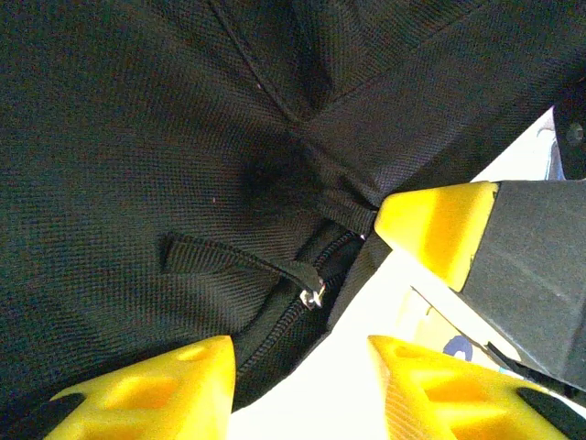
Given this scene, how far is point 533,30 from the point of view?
130 millimetres

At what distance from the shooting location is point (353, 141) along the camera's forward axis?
0.117 meters

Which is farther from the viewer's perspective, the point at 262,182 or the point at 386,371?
the point at 262,182

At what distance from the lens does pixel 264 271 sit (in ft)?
0.340

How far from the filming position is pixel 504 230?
0.334 ft

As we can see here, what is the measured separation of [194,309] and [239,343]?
19 millimetres

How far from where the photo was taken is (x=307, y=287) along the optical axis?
0.109 meters

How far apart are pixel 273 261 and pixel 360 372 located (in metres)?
0.134

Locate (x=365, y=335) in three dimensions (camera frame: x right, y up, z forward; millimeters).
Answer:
(40, -65, 199)

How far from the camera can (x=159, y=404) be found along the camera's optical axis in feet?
0.238

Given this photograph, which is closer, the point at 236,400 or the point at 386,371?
the point at 386,371

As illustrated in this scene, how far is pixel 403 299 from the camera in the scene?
0.694ft

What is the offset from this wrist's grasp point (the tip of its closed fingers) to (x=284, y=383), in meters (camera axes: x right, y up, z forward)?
(-0.006, -0.043, 0.077)

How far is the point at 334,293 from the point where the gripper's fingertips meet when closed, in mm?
31

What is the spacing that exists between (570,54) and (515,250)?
9.0cm

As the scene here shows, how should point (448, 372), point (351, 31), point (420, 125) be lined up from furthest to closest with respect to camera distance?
1. point (420, 125)
2. point (351, 31)
3. point (448, 372)

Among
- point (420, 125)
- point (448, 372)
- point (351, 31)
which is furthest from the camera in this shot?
point (420, 125)

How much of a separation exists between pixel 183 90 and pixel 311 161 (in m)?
0.044

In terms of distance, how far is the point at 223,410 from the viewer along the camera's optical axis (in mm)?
84

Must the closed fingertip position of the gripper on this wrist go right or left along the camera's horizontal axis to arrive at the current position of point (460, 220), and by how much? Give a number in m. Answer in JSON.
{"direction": "right", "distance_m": 0.047}

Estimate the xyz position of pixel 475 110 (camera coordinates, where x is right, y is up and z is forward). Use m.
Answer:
(0.067, 0.040, 0.131)

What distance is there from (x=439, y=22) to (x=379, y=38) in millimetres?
25

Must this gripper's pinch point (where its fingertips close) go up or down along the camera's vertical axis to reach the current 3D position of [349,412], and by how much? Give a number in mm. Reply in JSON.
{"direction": "down", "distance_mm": 79}

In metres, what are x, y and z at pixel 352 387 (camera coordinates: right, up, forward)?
(0.033, -0.096, 0.204)

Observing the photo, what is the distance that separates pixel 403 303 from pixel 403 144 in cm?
12.0

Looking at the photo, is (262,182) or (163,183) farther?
(262,182)

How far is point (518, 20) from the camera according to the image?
0.127m
